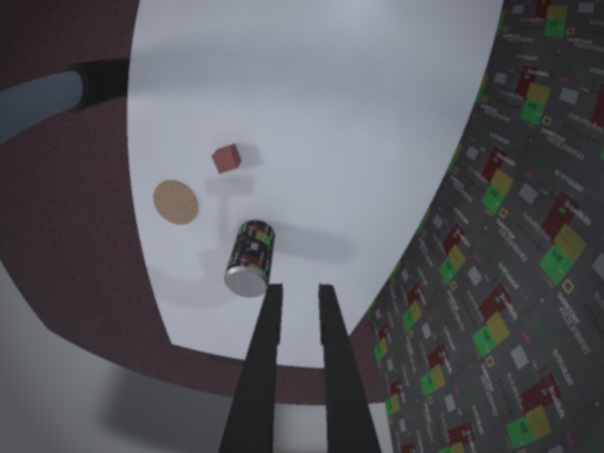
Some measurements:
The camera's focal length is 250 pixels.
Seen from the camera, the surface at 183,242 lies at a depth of 0.457 m.
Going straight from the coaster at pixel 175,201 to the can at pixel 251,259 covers 0.184 m.
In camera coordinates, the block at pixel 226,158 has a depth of 0.330 m.
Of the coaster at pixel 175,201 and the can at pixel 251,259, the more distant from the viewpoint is the coaster.
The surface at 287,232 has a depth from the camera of 0.442 m.
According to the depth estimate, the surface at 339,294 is 0.543 m from the camera.
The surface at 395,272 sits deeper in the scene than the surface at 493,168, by 0.417 m.
